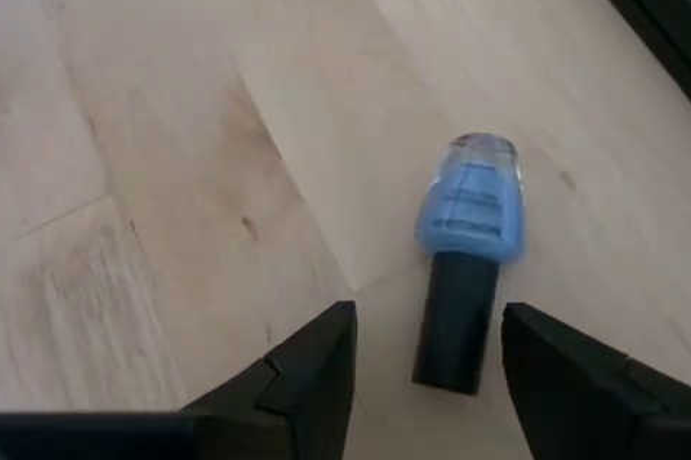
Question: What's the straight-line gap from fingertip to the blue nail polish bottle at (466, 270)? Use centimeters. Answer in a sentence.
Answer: The blue nail polish bottle at (466, 270) is located 1.5 cm from the end effector's fingertips.

